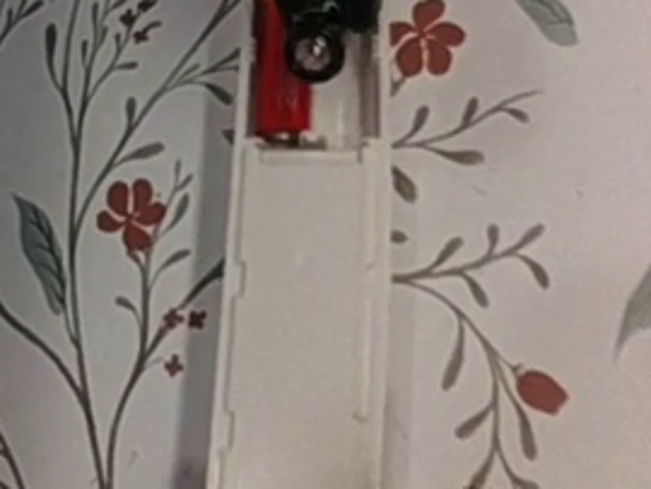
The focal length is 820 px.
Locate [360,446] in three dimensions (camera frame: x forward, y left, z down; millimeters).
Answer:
(134, -6, 33)

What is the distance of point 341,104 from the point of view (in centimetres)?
15.0

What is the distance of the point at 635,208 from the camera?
0.162m

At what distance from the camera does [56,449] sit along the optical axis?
0.161m

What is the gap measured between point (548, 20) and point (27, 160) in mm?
121

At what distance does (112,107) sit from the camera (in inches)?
6.98

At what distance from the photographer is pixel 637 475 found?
0.150 m

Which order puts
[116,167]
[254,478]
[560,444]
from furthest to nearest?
1. [116,167]
2. [560,444]
3. [254,478]

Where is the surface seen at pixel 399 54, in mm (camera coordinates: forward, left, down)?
(174, -16, -41)

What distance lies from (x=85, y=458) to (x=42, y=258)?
0.145 feet

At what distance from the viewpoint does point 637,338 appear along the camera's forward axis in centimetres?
15.7

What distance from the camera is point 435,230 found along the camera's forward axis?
0.165 m

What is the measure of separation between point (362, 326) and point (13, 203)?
86 millimetres

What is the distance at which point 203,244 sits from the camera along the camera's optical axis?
0.553 feet

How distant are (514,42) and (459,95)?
0.058 ft

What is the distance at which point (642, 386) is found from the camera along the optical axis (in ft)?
0.506

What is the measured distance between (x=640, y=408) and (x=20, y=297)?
13.0 cm

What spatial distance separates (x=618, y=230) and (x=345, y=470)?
0.074 meters

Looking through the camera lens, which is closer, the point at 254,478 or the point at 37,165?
the point at 254,478

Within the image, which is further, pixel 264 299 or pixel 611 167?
pixel 611 167

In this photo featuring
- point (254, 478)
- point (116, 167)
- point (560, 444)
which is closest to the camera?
point (254, 478)

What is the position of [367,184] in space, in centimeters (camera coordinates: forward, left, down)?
(14.5, -0.7, -1.1)

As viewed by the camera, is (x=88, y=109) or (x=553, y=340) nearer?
(x=553, y=340)
